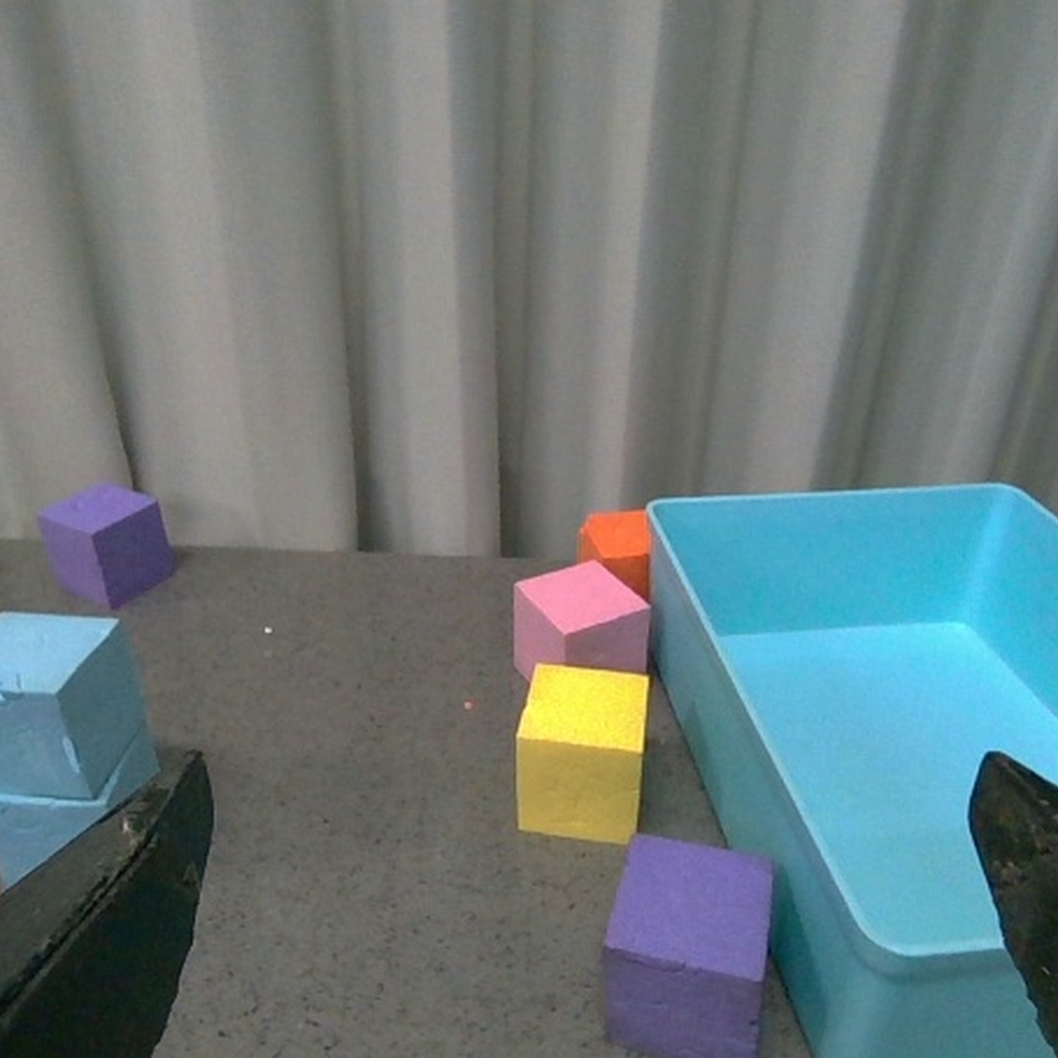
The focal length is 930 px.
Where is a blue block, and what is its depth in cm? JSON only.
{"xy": [38, 703], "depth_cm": 37.2}
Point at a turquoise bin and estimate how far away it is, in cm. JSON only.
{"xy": [859, 640], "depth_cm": 60.2}
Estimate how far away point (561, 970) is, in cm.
39.2
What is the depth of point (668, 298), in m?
0.641
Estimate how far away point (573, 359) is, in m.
0.663
